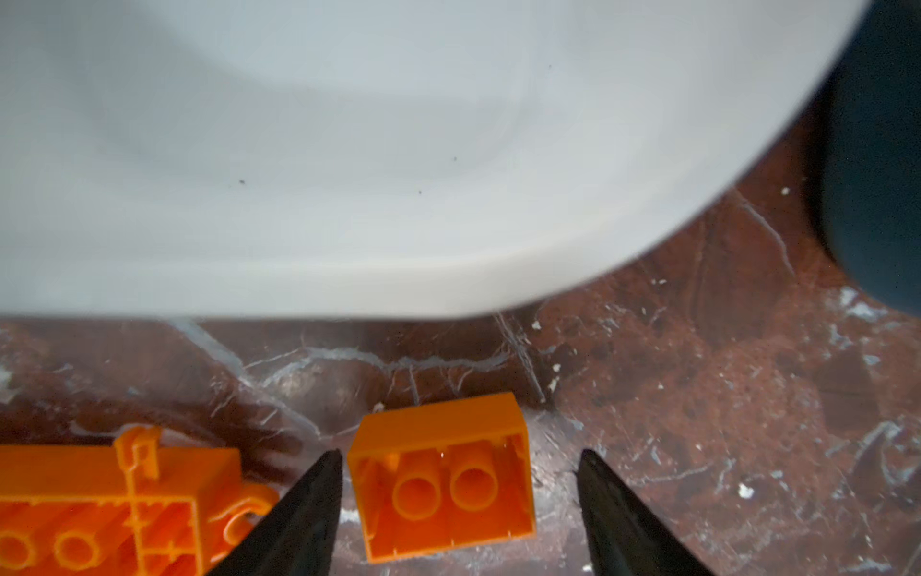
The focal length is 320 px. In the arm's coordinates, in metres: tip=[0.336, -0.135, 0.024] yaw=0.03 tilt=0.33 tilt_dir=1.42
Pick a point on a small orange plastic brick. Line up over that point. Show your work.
Small orange plastic brick: pixel (441, 479)
Spot straight below the gripper: (456, 473)
Gap right in the image ≈ -0.004 m
Gap up in the image ≈ 0.001 m
Image right, in the arm's axes = (cos(yaw), sin(yaw)) = (cos(0.03), sin(0.03)) = (1.000, 0.030)
Image up, in the arm's axes = (-sin(yaw), cos(yaw)) = (-0.030, 1.000)
Move = gap right × image right + gap up × image up = -0.004 × (1.000, 0.030) + 0.001 × (-0.030, 1.000) = (-0.004, 0.001) m
Goal = tip + move = (0.336, -0.135) + (-0.004, 0.001) = (0.332, -0.134) m
Distance to move = √((-0.004)² + 0.001²) = 0.004 m
Lined up before the move (within 0.02 m)? 0.004 < 0.02, so yes
